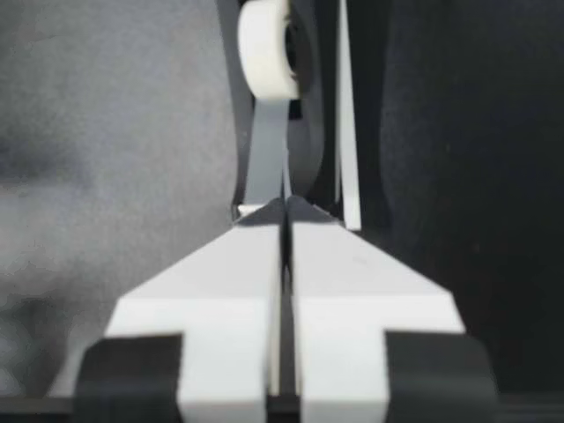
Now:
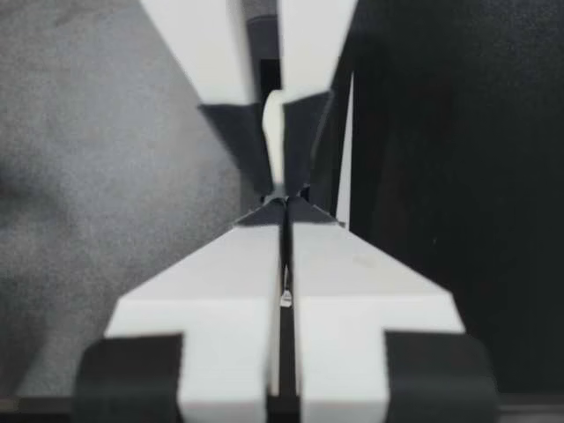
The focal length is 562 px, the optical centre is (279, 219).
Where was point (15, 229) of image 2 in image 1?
[38, 198]
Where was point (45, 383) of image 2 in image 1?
[75, 350]
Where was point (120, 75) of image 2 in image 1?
[123, 30]
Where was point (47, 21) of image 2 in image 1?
out of view
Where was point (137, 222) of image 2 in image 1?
[150, 176]
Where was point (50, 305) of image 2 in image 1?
[75, 270]
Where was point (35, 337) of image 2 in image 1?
[63, 303]
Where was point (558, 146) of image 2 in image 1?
out of view
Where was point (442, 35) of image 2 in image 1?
out of view
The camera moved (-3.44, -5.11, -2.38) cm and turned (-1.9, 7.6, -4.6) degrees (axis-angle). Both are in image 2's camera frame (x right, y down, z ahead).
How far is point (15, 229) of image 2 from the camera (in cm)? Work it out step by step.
Match in image 1: (38, 198)
Lens distortion: small
Corrected for the turn = (38, 198) rotated by (1.9, -7.6, 4.6) degrees = (-53, 153)
Disparity in y = 153 - 229 = -76 px
Pixels from centre = 153 - 219 = -66 px
Depth = (focal length * move down - pixels from centre * move ahead) / disparity = (562 * (-5.11) - (-66) * (-2.38)) / (-76) = (-2871.82 - 157.08) / (-76) = -3028.9 / (-76) = 39.9 cm
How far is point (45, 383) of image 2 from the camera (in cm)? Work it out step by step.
Match in image 1: (75, 350)
Lens distortion: small
Corrected for the turn = (75, 350) rotated by (1.9, -7.6, 4.6) degrees = (-22, 317)
Disparity in x = -22 - 45 = -67 px
Pixels from centre = -22 - 279 = -301 px
Depth = (focal length * move right - pixels from centre * move ahead) / disparity = (562 * (-3.44) - (-301) * (-2.38)) / (-67) = (-1933.28 - 716.38) / (-67) = -2649.66 / (-67) = 39.5 cm
